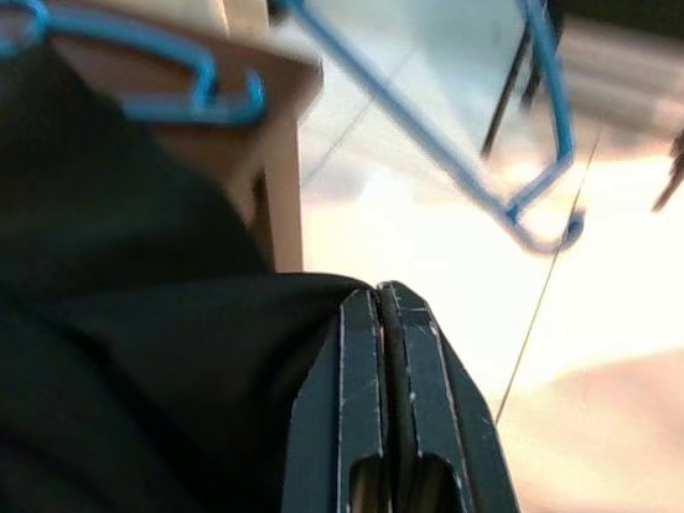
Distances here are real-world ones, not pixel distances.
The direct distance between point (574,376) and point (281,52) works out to 86.6 centimetres.
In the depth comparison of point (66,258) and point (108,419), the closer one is point (108,419).
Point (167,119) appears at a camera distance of 23.3 centimetres.
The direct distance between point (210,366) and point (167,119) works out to 17.1 centimetres.
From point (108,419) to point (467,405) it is 6.2 centimetres.
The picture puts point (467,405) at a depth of 7.1 centimetres.
